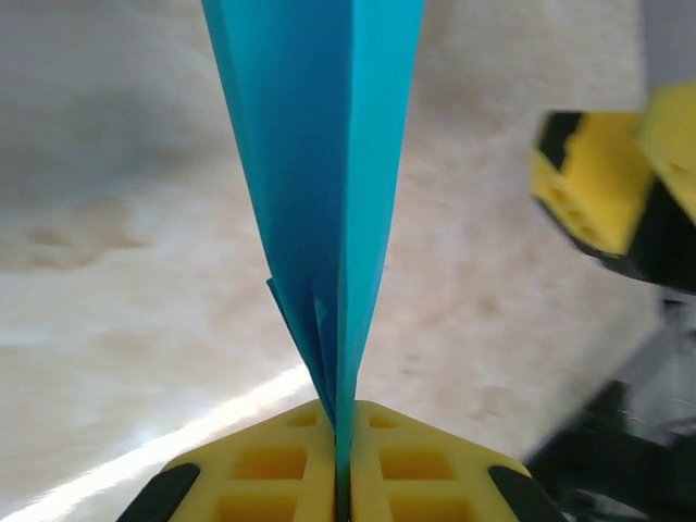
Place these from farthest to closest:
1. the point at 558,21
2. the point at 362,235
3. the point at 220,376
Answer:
the point at 558,21, the point at 220,376, the point at 362,235

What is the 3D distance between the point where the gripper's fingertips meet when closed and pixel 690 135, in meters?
0.108

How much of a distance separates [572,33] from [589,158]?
328 mm

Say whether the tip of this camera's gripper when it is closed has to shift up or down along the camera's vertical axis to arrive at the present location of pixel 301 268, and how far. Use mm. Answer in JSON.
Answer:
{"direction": "up", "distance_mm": 34}

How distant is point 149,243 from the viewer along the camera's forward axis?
0.638ft

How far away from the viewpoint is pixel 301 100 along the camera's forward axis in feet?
0.199

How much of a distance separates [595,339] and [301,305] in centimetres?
48.1

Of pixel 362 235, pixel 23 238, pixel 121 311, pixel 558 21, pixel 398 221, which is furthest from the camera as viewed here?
pixel 558 21

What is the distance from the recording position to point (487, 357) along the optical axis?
0.344m

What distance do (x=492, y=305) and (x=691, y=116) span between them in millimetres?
253

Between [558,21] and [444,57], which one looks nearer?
[444,57]

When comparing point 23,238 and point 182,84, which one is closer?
point 23,238

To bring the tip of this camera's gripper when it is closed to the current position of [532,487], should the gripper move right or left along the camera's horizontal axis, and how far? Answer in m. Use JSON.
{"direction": "right", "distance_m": 0.026}

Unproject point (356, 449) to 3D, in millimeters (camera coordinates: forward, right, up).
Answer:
(69, 2, -30)

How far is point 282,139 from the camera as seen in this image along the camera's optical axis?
0.062 m

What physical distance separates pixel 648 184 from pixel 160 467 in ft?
0.798

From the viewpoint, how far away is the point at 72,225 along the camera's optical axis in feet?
0.579

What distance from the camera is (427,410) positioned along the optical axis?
1.007 ft

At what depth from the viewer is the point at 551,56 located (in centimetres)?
37.9

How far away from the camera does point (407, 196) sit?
0.934 feet

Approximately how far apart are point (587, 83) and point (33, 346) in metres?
0.491

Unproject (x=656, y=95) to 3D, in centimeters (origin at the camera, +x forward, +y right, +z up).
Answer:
(10.9, 8.1, 4.4)

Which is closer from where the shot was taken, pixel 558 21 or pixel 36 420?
pixel 36 420

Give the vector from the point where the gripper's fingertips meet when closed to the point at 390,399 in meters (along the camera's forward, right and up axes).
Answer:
(0.192, 0.033, -0.056)

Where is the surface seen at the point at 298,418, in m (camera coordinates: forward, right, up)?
(0.081, -0.008, -0.029)

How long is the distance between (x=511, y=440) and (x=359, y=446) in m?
0.357

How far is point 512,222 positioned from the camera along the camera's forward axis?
0.355 metres
